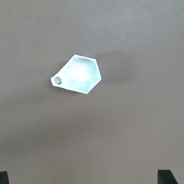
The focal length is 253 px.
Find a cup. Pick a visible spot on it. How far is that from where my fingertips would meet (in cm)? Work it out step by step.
Where the fingertips would meet: at (83, 175), depth ~ 16.4 cm
Cup: at (78, 74), depth ~ 62.9 cm
Ahead = object depth - fingertip depth = 62.9 - 16.4 = 46.5 cm
Right of the fingertips ~ -4.3 cm
Down from the fingertips ~ -8.1 cm
Distance = sqrt(ahead**2 + right**2 + down**2) = sqrt(46.5**2 + (-4.3)**2 + (-8.1)**2) = 47.4 cm
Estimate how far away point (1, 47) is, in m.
0.625
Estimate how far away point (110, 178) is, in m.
0.676
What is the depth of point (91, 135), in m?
0.658
